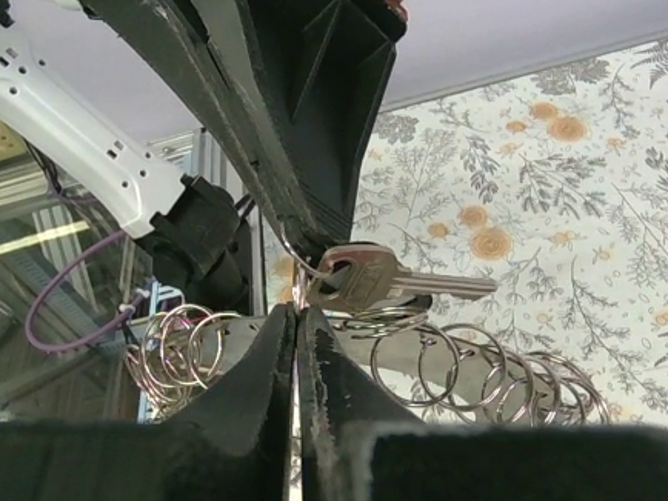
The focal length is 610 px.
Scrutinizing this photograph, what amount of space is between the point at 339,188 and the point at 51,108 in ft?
1.247

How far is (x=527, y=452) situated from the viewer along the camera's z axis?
34mm

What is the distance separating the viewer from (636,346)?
50.8cm

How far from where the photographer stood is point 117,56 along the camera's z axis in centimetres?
74.7

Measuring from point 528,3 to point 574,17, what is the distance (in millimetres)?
69

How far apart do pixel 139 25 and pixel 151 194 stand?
354 millimetres

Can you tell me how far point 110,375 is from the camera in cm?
61.5

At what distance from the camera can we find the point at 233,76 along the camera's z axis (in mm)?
154

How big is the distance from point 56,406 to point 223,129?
552mm

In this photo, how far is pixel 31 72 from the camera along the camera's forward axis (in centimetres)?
45.1

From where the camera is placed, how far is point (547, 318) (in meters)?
0.542

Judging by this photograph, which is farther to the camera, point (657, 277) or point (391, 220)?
point (391, 220)

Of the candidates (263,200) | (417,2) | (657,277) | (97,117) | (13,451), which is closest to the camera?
(13,451)

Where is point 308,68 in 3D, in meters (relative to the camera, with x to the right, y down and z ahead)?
(-0.007, -0.052, 0.169)

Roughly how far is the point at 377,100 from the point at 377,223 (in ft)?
1.551

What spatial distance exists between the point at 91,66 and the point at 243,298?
1.266 feet

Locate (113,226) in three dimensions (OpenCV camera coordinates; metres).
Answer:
(-0.285, -0.031, 0.762)

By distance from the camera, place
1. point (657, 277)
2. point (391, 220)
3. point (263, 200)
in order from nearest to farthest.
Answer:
point (263, 200), point (657, 277), point (391, 220)

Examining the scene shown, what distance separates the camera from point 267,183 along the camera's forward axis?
0.155m

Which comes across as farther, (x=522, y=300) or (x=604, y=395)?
(x=522, y=300)

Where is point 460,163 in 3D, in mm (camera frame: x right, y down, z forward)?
(142, -98, 683)

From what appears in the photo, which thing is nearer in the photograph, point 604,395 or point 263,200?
point 263,200

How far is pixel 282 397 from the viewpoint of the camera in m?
0.092
